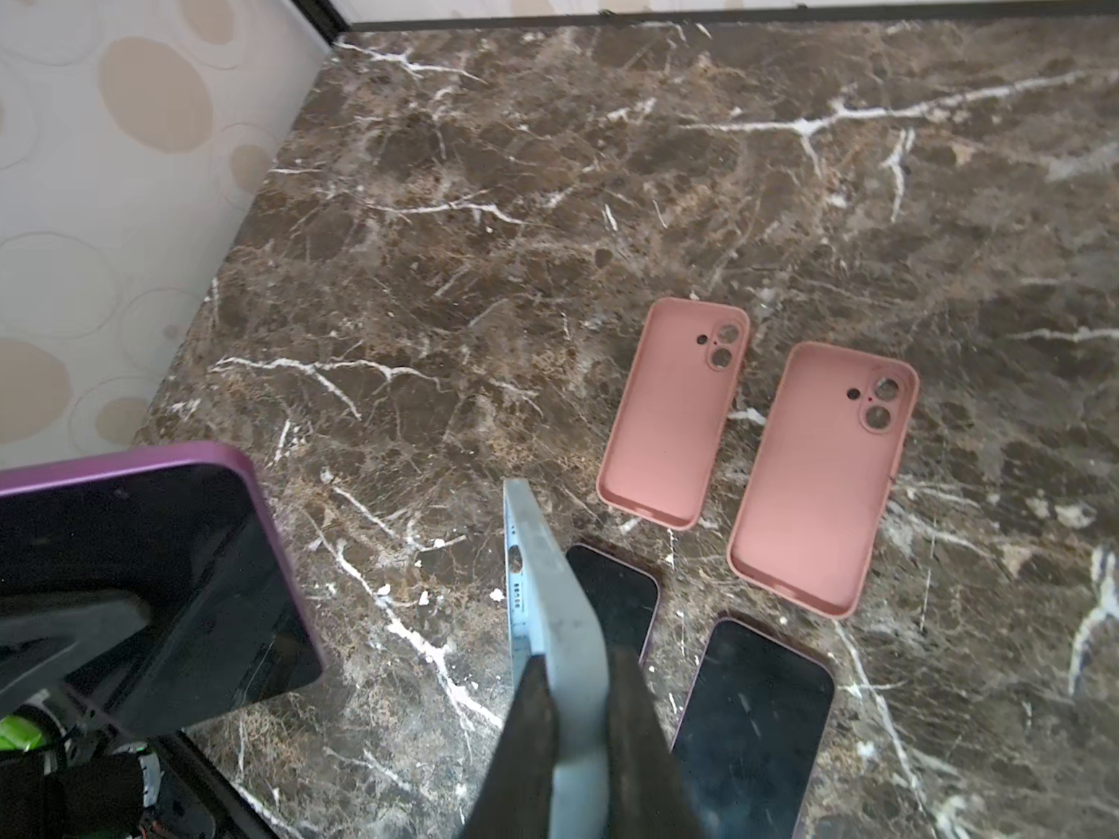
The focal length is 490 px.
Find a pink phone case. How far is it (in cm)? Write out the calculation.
Pixel: (827, 461)
Edge pixels: (785, 597), (862, 353)
Size in the image = √((862 - 785)² + (597 - 353)²) = 256 px
Real size ≈ 15.1 cm
Distance from the camera = focal length · real size / size in the image = 490 · 15.1 / 256 = 28.9 cm
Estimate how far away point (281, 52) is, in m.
0.641
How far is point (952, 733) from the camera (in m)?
0.251
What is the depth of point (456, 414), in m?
0.409
